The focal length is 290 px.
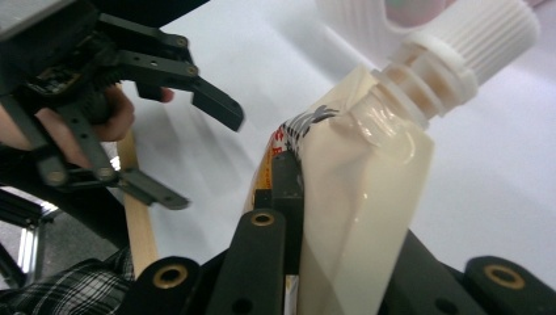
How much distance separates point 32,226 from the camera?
1151mm

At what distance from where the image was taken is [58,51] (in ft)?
0.529

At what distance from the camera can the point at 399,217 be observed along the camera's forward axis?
6.4cm

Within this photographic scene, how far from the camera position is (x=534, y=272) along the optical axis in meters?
0.136

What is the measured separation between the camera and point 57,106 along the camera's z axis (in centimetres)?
16.0

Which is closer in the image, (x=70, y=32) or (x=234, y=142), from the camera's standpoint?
(x=70, y=32)

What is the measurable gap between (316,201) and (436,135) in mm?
150

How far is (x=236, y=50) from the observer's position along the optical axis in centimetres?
30.9

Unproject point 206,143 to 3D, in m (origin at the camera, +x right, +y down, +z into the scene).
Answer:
(-0.062, -0.012, 0.248)

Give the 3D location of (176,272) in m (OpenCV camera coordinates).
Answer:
(-0.022, 0.025, 0.061)

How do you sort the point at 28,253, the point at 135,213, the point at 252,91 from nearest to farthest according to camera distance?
the point at 135,213 < the point at 252,91 < the point at 28,253

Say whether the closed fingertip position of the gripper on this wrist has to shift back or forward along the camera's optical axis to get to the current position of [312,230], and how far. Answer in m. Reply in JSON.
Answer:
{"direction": "back", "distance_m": 0.041}

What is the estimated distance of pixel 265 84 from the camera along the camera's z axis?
0.874 feet

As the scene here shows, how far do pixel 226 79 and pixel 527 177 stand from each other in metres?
0.249

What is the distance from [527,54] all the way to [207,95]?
8.88 inches

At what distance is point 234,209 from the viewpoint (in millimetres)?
206

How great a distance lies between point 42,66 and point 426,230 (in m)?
0.234

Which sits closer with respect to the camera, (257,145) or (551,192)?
(551,192)

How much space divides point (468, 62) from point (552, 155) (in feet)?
0.472

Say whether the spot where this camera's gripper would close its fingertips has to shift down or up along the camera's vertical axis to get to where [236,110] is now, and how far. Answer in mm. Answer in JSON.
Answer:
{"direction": "up", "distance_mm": 37}

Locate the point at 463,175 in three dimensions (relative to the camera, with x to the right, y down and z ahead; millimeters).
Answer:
(111, 11, 170)

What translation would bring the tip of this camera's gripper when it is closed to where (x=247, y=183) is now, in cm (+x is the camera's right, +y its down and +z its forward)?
(-3.2, 1.3, 10.3)

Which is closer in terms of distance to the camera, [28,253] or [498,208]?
[498,208]

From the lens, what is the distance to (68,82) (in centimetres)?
16.3

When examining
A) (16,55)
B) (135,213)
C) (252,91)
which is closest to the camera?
(16,55)

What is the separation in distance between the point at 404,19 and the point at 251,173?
5.95 inches

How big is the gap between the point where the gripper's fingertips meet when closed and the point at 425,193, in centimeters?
10.0
